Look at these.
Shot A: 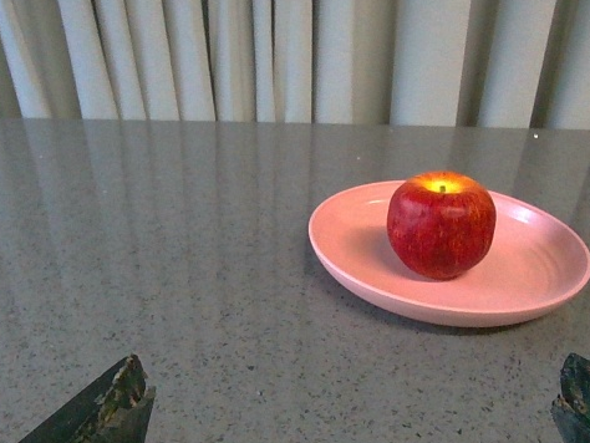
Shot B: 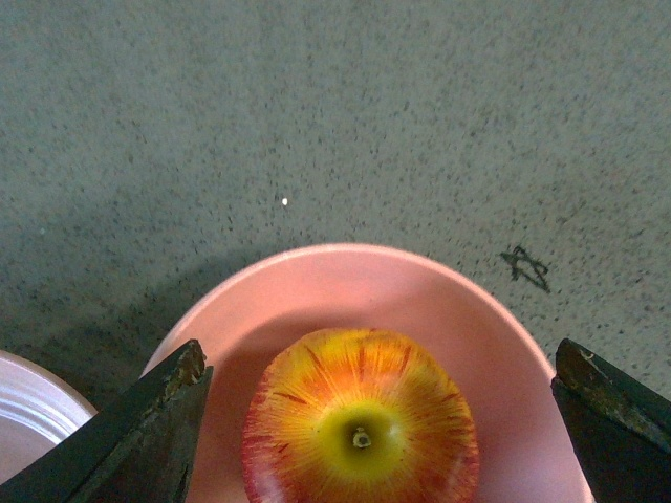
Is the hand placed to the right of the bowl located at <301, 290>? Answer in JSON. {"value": true}
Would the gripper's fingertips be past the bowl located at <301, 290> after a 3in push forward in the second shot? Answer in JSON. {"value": true}
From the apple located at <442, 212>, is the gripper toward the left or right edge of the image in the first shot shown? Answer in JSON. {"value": "left"}
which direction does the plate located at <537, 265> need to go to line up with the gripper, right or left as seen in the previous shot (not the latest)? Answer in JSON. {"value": "left"}
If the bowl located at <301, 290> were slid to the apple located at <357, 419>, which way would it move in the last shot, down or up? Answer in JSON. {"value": "down"}
